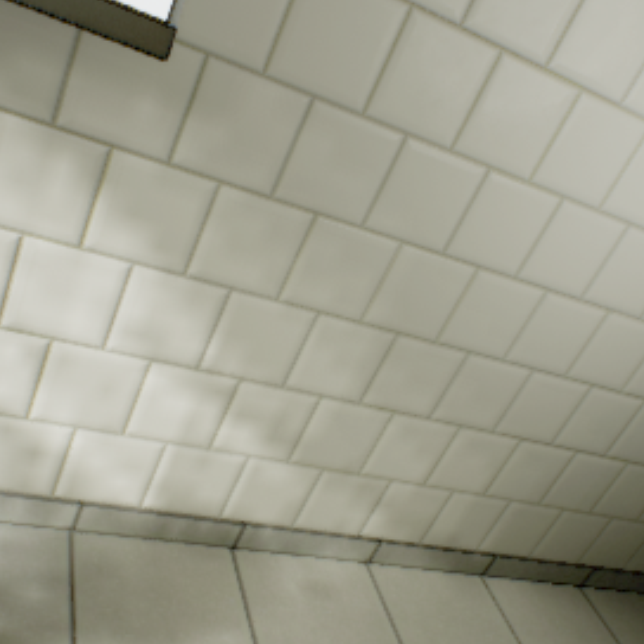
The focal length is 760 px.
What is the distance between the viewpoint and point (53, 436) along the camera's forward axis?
6.43 feet

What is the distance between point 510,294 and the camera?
215cm

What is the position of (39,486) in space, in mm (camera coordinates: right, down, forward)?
(-777, 455, 2026)

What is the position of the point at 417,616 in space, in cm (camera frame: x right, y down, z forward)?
(31, 97, 243)

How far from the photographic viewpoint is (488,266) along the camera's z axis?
208cm

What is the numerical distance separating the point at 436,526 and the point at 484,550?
27 cm

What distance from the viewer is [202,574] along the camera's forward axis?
7.17 ft

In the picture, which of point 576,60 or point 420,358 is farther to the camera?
point 420,358

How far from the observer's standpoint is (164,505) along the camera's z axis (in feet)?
7.18

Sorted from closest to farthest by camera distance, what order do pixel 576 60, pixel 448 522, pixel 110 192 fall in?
pixel 110 192 → pixel 576 60 → pixel 448 522

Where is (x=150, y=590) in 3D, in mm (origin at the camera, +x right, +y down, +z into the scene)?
(-479, 751, 2048)

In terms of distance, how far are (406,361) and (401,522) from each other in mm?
666

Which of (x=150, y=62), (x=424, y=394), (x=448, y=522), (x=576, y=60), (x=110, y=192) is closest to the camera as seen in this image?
(x=150, y=62)

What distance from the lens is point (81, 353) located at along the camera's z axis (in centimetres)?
186

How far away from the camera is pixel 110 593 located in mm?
1981

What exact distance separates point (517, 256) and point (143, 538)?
1.35m

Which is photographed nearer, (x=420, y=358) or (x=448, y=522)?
(x=420, y=358)

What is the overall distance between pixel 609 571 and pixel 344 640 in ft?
4.41

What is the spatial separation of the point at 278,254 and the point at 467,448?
3.22 feet

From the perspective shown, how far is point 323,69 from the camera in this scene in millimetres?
1682

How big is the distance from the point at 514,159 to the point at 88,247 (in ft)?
3.48

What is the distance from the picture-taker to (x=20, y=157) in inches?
62.6
